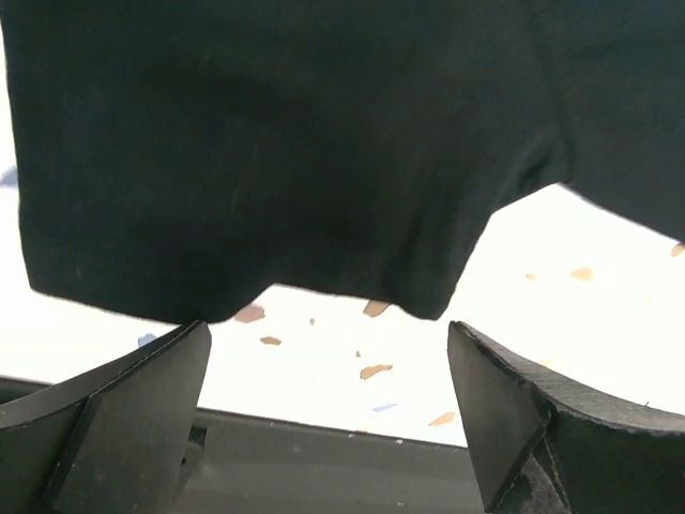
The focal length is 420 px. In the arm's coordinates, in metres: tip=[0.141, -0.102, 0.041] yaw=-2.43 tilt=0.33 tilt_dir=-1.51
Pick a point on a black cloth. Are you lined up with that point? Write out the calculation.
Black cloth: pixel (217, 150)
Going straight down, the gripper lands at: (313, 276)
Error right in the image ≈ -0.030 m
Error up in the image ≈ 0.057 m
Image right, in the arm's axes = (cos(yaw), sin(yaw)) = (cos(-2.43), sin(-2.43)) = (-0.757, -0.653)
Image up, in the arm's axes = (-sin(yaw), cos(yaw)) = (0.653, -0.757)
Move = error right · image right + error up · image up = -0.030 · (-0.757, -0.653) + 0.057 · (0.653, -0.757) = (0.060, -0.024) m
Target = tip + move = (0.141, -0.102) + (0.060, -0.024) = (0.201, -0.126) m
Length of the move = √(0.060² + (-0.024)²) = 0.065 m
Lined up (within 0.02 m)? 0.065 ≥ 0.02, so no
